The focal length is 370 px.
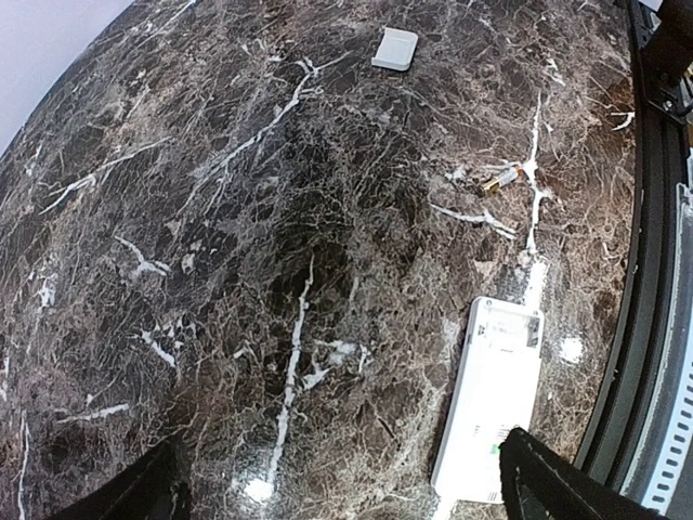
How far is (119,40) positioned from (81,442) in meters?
0.485

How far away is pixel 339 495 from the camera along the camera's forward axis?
215mm

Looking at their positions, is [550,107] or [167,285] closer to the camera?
[167,285]

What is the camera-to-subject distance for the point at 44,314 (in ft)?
0.880

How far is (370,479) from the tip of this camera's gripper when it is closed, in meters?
0.155

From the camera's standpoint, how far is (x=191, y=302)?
263 millimetres

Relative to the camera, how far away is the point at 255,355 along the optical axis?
0.248m

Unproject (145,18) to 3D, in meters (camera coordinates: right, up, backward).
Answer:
(-0.269, 0.340, -0.397)

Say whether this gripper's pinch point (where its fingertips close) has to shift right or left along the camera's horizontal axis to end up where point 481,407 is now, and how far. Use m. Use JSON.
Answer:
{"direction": "right", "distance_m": 0.089}

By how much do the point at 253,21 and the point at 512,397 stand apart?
0.451 metres

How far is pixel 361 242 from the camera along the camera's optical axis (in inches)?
10.61

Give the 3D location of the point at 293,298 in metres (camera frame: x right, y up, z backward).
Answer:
(-0.030, -0.026, -0.260)

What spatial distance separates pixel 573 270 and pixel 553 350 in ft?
0.217

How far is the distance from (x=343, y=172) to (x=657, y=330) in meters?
0.301

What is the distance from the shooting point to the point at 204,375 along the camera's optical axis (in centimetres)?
24.6

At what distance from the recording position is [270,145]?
30.2 centimetres

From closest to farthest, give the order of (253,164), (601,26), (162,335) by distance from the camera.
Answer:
1. (162,335)
2. (253,164)
3. (601,26)

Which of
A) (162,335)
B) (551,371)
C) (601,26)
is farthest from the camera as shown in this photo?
(601,26)

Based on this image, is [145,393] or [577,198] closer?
[145,393]

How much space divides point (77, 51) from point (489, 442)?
27.03 inches

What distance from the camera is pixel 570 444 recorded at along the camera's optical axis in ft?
0.691

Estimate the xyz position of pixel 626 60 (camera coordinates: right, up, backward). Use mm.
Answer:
(369, 257, -325)

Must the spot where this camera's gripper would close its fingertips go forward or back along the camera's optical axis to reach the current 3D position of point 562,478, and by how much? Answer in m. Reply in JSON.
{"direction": "back", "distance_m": 0.031}

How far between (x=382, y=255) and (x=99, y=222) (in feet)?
0.837

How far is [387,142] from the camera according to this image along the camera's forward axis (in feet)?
0.970

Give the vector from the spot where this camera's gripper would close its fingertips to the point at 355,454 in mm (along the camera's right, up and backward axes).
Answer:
(10, -74, -131)

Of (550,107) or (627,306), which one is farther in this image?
(550,107)
